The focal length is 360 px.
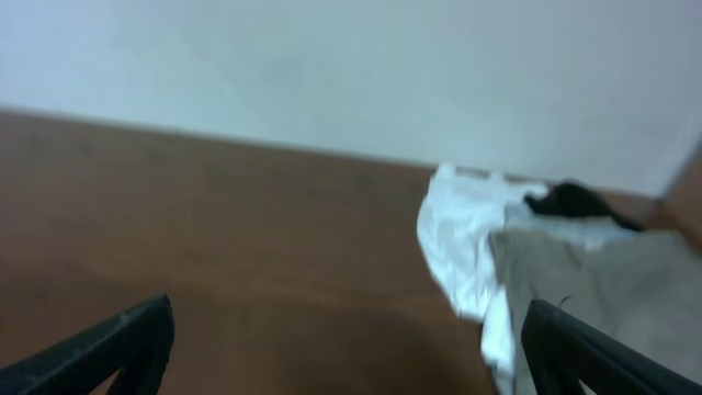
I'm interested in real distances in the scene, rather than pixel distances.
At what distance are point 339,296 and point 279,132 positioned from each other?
369 millimetres

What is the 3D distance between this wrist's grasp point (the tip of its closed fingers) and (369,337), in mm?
264

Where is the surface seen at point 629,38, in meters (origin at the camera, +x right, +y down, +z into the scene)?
(0.423, -0.236, 0.530)

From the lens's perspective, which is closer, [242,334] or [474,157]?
[242,334]

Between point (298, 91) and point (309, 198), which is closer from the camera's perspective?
point (309, 198)

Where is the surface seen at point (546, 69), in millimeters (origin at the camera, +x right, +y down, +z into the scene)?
(316, -200, 560)

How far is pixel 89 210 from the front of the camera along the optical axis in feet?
1.46

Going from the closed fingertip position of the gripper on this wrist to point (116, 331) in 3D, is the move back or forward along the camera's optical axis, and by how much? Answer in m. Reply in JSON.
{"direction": "back", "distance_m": 0.021}

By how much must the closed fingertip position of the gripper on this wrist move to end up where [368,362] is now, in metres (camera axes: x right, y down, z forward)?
(0.018, 0.114, 0.221)

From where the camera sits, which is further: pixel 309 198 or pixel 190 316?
pixel 309 198

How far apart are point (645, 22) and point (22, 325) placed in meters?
0.84

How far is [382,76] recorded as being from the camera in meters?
0.58

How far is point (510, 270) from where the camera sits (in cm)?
37.6

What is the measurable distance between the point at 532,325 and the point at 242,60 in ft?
1.96

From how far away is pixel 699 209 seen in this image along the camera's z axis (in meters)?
0.59

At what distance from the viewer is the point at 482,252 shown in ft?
1.41

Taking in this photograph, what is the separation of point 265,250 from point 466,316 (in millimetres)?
235

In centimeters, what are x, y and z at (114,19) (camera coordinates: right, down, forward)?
(-37.2, -28.2, 56.3)

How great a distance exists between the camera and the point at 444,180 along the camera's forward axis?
603 millimetres

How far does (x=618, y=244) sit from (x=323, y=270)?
1.178 feet

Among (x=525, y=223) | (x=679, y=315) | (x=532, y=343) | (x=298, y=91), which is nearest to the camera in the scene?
(x=532, y=343)

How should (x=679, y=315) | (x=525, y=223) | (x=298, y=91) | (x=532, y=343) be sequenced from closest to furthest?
1. (x=532, y=343)
2. (x=679, y=315)
3. (x=525, y=223)
4. (x=298, y=91)

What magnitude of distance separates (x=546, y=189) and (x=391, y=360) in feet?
1.56

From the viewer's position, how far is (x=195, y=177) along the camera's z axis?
0.54 meters

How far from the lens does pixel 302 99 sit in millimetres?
612

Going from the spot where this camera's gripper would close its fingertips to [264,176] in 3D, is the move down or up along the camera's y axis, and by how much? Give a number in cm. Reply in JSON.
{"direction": "up", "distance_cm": 6.6}

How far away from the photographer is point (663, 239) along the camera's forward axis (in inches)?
16.98
